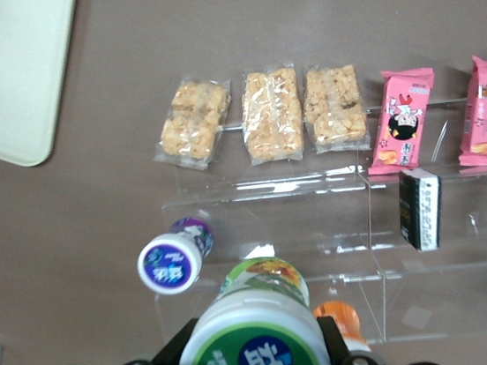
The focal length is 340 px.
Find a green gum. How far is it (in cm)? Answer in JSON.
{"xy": [256, 356], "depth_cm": 11.6}
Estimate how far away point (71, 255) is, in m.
0.49
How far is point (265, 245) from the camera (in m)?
0.48
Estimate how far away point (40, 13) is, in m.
0.41
